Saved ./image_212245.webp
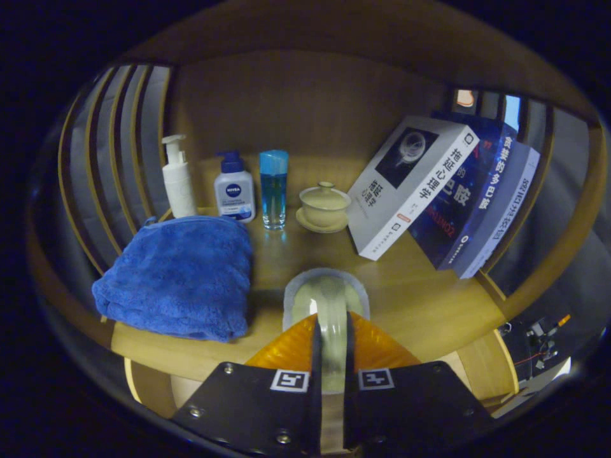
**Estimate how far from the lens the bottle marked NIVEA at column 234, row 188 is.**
Somewhere near 12.1 inches.

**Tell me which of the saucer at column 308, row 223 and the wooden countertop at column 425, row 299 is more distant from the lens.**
Looks like the saucer.

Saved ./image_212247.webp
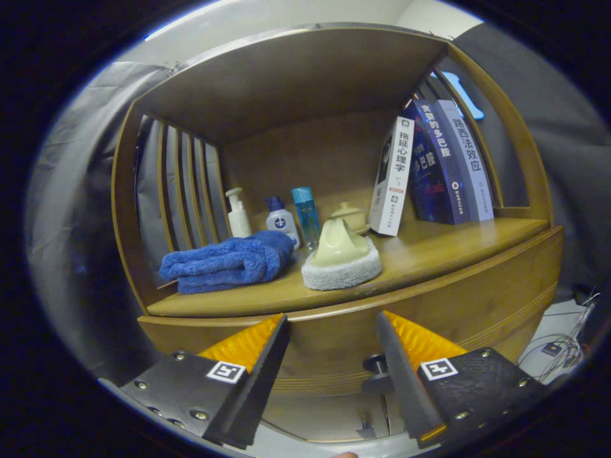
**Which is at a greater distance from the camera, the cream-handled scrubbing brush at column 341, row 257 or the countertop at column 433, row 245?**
My answer is the countertop.

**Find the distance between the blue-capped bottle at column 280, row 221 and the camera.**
The camera is 17.6 inches from the blue-capped bottle at column 280, row 221.

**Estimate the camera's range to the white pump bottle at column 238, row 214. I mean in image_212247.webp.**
The camera is 17.8 inches from the white pump bottle at column 238, row 214.

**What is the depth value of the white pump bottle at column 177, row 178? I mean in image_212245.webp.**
The white pump bottle at column 177, row 178 sits about 10.7 inches away.

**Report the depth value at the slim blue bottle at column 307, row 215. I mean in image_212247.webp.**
It's roughly 16.6 inches from the lens.

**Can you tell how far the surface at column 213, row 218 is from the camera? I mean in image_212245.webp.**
Estimated at 10.3 inches.

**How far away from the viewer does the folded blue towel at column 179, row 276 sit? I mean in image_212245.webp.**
Looks like 6.8 inches.

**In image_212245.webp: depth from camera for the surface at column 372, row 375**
It's about 2.2 inches away.

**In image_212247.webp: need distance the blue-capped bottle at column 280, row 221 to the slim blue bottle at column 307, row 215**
It comes to 2.5 inches.

